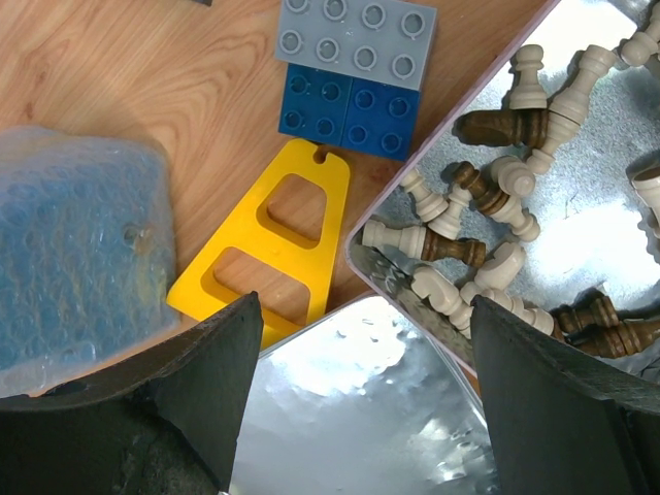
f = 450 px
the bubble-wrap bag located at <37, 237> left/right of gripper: left
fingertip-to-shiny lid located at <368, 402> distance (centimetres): 14
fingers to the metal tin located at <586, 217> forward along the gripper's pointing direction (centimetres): 7
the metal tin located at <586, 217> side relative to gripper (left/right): right
